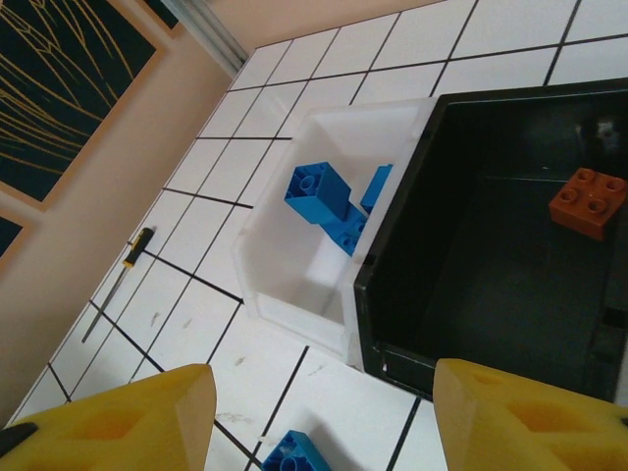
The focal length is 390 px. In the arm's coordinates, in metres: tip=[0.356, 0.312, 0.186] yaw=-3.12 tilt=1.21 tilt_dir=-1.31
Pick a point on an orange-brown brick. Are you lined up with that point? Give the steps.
Orange-brown brick: pixel (592, 196)
Where the gripper would land if lowered straight down: (493, 470)
Gap right in the image ≈ 0.099 m
Gap up in the image ≈ 0.126 m
Image right, in the arm's axes = (cos(yaw), sin(yaw)) = (cos(-3.12), sin(-3.12)) = (-1.000, -0.022)
Image up, in the arm's axes = (-sin(yaw), cos(yaw)) = (0.022, -1.000)
Move = gap right · image right + gap up · image up = 0.099 · (-1.000, -0.022) + 0.126 · (0.022, -1.000) = (-0.096, -0.128) m
Target = tip + move = (0.356, 0.312) + (-0.096, -0.128) = (0.260, 0.184) m
Distance to move = √((-0.096)² + (-0.128)²) = 0.160 m
Lined up (within 0.02 m)? 0.160 ≥ 0.02, so no
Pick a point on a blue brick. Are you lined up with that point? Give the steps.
Blue brick: pixel (317, 193)
Where the gripper would land if lowered straight down: (493, 470)
Gap right in the image ≈ -0.055 m
Gap up in the image ≈ 0.171 m
Image right, in the arm's axes = (cos(yaw), sin(yaw)) = (cos(-3.12), sin(-3.12)) = (-1.000, -0.022)
Image up, in the arm's axes = (-sin(yaw), cos(yaw)) = (0.022, -1.000)
Move = gap right · image right + gap up · image up = -0.055 · (-1.000, -0.022) + 0.171 · (0.022, -1.000) = (0.059, -0.170) m
Target = tip + move = (0.356, 0.312) + (0.059, -0.170) = (0.415, 0.142) m
Distance to move = √(0.059² + (-0.170)²) = 0.180 m
Lined up (within 0.02 m)? 0.180 ≥ 0.02, so no
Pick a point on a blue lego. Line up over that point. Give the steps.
Blue lego: pixel (295, 453)
Where the gripper would land if lowered straight down: (493, 470)
Gap right in the image ≈ -0.117 m
Gap up in the image ≈ 0.019 m
Image right, in the arm's axes = (cos(yaw), sin(yaw)) = (cos(-3.12), sin(-3.12)) = (-1.000, -0.022)
Image up, in the arm's axes = (-sin(yaw), cos(yaw)) = (0.022, -1.000)
Move = gap right · image right + gap up · image up = -0.117 · (-1.000, -0.022) + 0.019 · (0.022, -1.000) = (0.117, -0.016) m
Target = tip + move = (0.356, 0.312) + (0.117, -0.016) = (0.473, 0.296) m
Distance to move = √(0.117² + (-0.016)²) = 0.118 m
Lined up before moving (within 0.02 m)? 0.118 ≥ 0.02, so no
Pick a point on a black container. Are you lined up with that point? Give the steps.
Black container: pixel (469, 275)
Where the gripper would land if lowered straight down: (493, 470)
Gap right in the image ≈ 0.018 m (as if seen from straight overhead; perspective puts the point's pixel left of the landing spot)
Gap up in the image ≈ 0.114 m
Image right, in the arm's axes = (cos(yaw), sin(yaw)) = (cos(-3.12), sin(-3.12)) = (-1.000, -0.022)
Image up, in the arm's axes = (-sin(yaw), cos(yaw)) = (0.022, -1.000)
Move = gap right · image right + gap up · image up = 0.018 · (-1.000, -0.022) + 0.114 · (0.022, -1.000) = (-0.015, -0.114) m
Target = tip + move = (0.356, 0.312) + (-0.015, -0.114) = (0.341, 0.198) m
Distance to move = √((-0.015)² + (-0.114)²) = 0.115 m
Lined up (within 0.02 m)? 0.115 ≥ 0.02, so no
